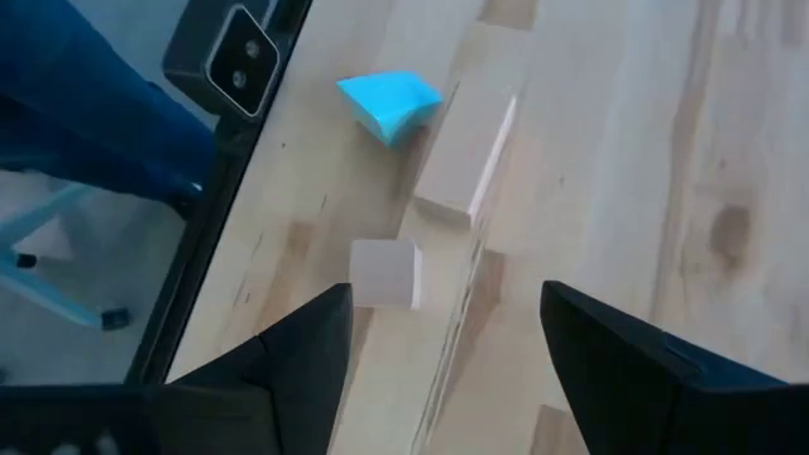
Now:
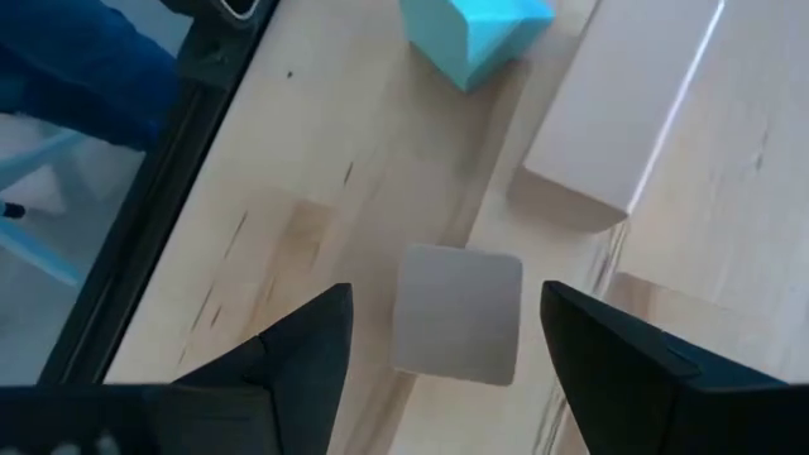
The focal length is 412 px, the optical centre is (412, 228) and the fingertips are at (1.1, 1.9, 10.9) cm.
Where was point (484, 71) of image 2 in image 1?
[399, 137]
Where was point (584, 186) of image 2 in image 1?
[445, 200]
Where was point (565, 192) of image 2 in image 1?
[438, 204]
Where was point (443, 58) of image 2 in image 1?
[374, 132]
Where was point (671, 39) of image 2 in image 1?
[491, 113]
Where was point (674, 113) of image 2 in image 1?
[496, 153]
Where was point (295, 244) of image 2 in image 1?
[293, 249]
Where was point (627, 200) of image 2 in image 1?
[467, 206]
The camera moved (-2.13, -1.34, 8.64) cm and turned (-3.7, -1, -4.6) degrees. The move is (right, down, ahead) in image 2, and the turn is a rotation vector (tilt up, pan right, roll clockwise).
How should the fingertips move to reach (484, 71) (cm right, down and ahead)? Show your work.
In image 1: (399, 137)
Lens distortion: small
Corrected for the turn = (399, 137) rotated by (3.7, 1, 4.6) degrees = (415, 108)
Shift in x = 415 - 484 = -69 px
Pixels from centre = 415 - 412 = 3 px
Depth = (focal length · move right - pixels from centre · move ahead) / shift = (412 · (-2.13) - 3 · 8.64) / (-69) = (-877.56 - 25.92) / (-69) = -903.48 / (-69) = 13.1 cm
Right of the camera = (x - centre x) · depth / focal length = (484 - 412) · 13.1 / 412 = 2.3 cm
Down from the camera = (y - centre y) · depth / focal length = (71 - 228) · 13.1 / 412 = -5.0 cm
Offset = (right, down, depth) - fingertips = (2.3, -5.0, 13.1) - (1.1, 1.9, 10.9) = (1.2, -6.9, 2.2) cm
Is that point where the fingertips would close? no
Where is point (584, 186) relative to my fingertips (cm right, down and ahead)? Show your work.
In image 1: (445, 200)
Lens distortion: small
Corrected for the turn = (445, 200) rotated by (3.7, 1, 4.6) degrees = (456, 176)
Shift in x = 456 - 584 = -128 px
Pixels from centre = 456 - 412 = 44 px
Depth = (focal length · move right - pixels from centre · move ahead) / shift = (412 · (-2.13) - 44 · 8.64) / (-128) = (-877.56 - 380.16) / (-128) = -1257.72 / (-128) = 9.8 cm
Right of the camera = (x - centre x) · depth / focal length = (584 - 412) · 9.8 / 412 = 4.1 cm
Down from the camera = (y - centre y) · depth / focal length = (186 - 228) · 9.8 / 412 = -1.0 cm
Offset = (right, down, depth) - fingertips = (4.1, -1.0, 9.8) - (1.1, 1.9, 10.9) = (3.0, -2.9, -1.1) cm
Is that point where the fingertips would close? no
